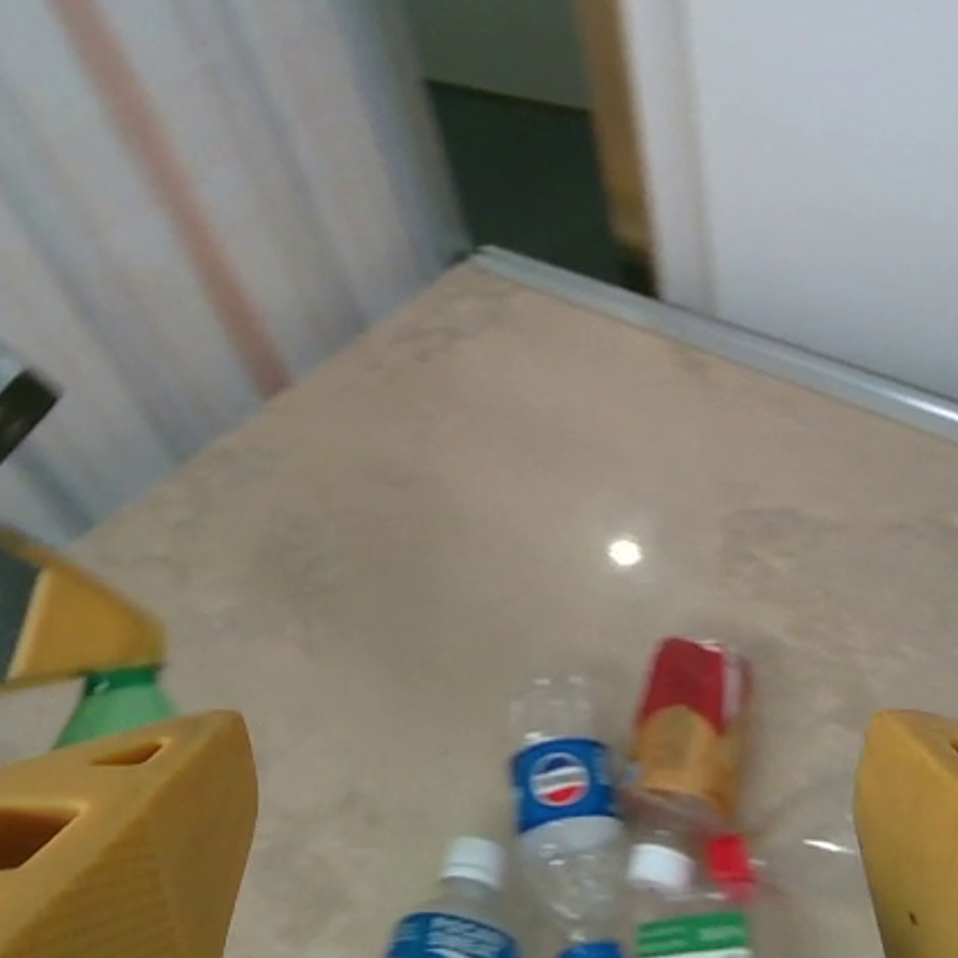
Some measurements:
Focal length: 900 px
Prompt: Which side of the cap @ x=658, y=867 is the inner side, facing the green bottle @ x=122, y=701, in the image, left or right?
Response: left

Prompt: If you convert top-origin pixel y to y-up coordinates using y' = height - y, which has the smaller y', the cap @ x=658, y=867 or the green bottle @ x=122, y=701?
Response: the cap

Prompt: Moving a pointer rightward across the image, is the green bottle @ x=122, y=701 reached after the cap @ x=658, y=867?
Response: no

